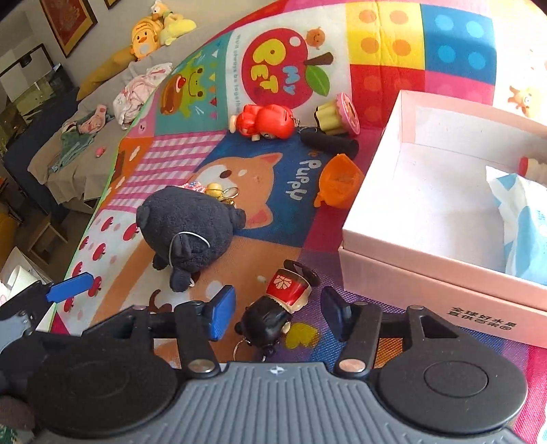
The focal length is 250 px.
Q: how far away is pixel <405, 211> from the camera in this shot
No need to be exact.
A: Roughly 20 cm from the viewpoint.
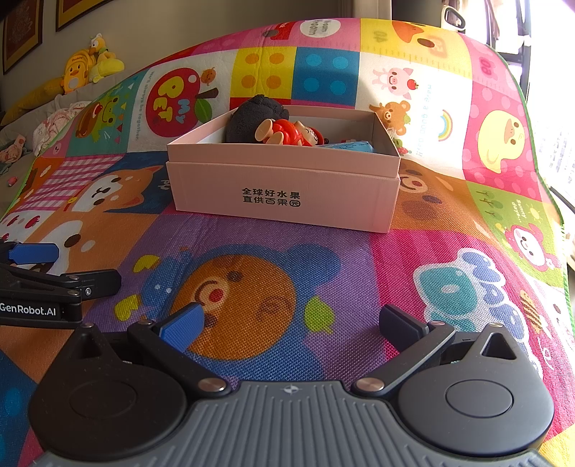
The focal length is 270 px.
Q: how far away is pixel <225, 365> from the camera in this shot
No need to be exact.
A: Roughly 13 cm from the viewpoint.
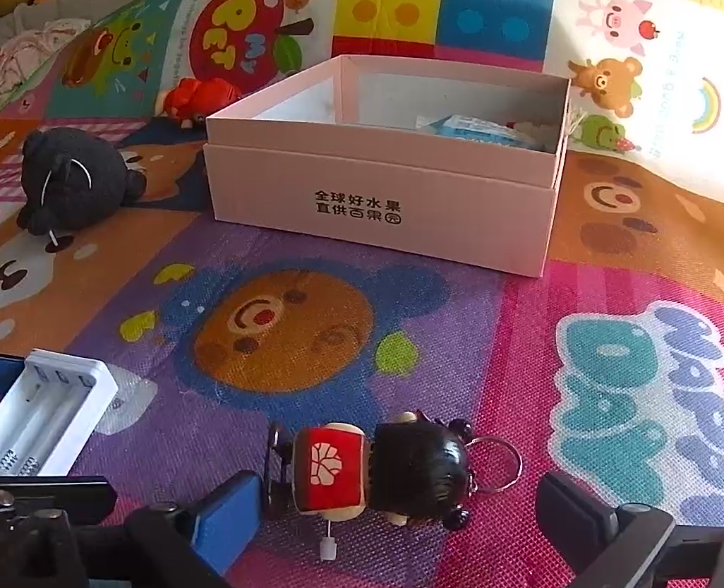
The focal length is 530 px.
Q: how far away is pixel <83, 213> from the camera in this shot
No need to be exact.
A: Roughly 32 cm from the viewpoint.
